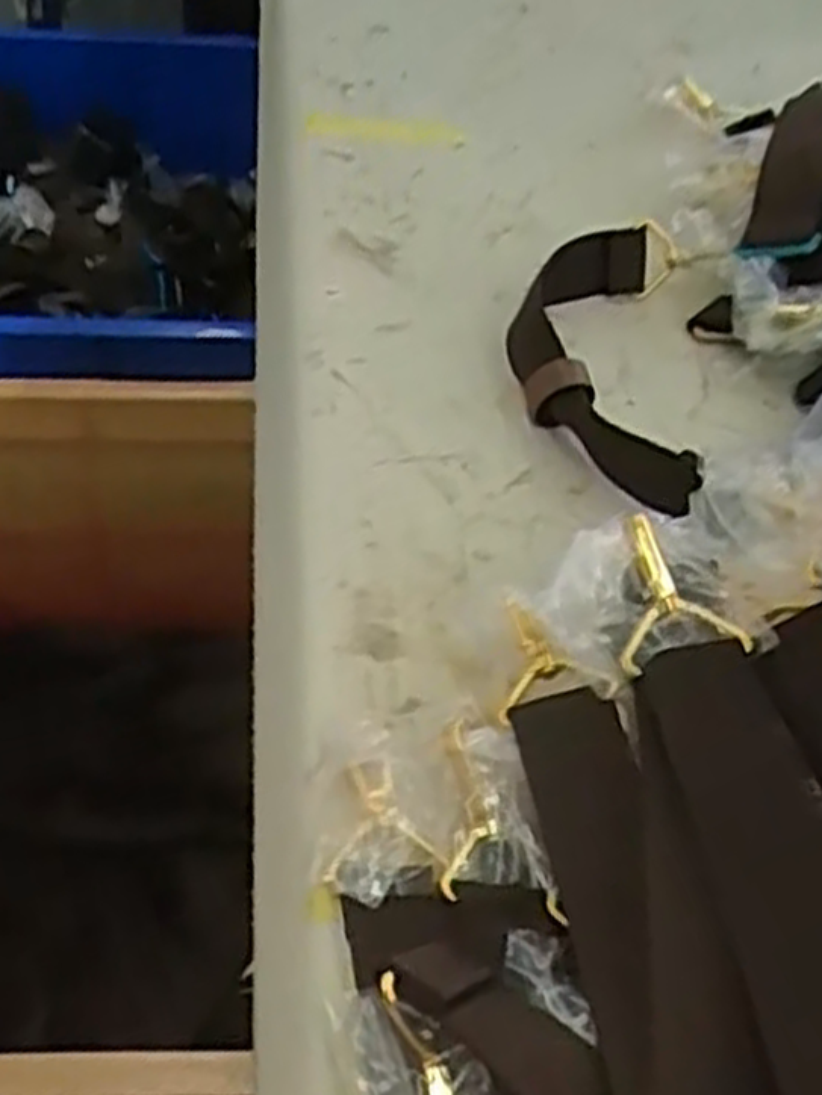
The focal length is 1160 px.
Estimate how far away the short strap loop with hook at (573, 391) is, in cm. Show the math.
Endpoints: (597, 231), (664, 515)
Actual size ~ 14.6 cm
Size in the image = sqrt((664 - 597)**2 + (515 - 231)**2) = 292 px
Depth = focal length * actual size / size in the image = 1160 * 14.6 / 292 = 58.0 cm
